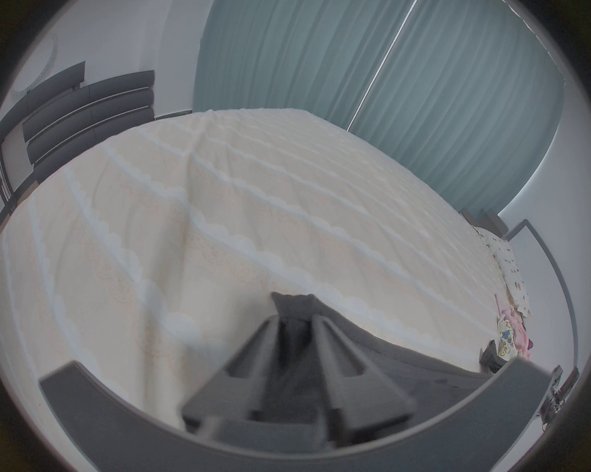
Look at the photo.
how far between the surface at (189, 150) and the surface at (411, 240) 39.0 centimeters
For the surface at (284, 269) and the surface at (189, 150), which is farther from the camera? the surface at (189, 150)
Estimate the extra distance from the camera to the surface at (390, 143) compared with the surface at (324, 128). 41.3 centimeters
